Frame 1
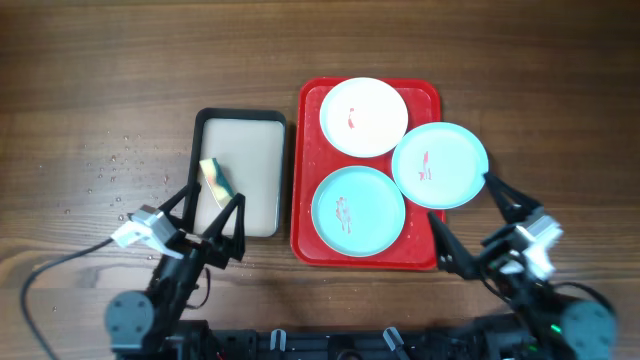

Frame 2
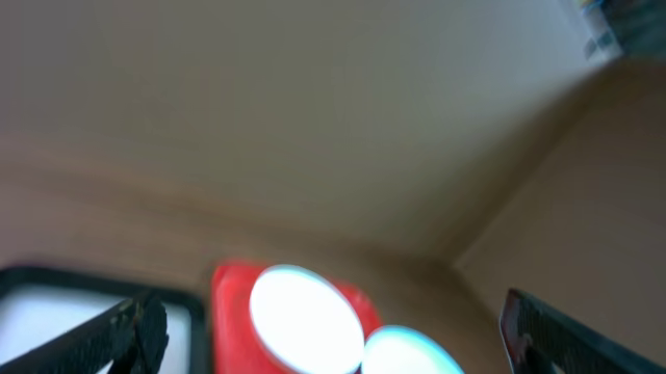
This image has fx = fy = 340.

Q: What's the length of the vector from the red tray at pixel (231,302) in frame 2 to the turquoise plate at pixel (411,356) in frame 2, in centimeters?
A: 31.4 centimeters
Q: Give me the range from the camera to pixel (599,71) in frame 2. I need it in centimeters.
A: 90.5 centimeters
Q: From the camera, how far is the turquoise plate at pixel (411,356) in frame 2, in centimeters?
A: 56.0 centimeters
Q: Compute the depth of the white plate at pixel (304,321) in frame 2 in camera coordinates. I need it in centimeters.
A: 49.8 centimeters
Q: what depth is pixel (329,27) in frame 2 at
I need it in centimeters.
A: 57.9 centimeters
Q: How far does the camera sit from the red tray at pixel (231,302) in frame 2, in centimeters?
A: 45.3 centimeters
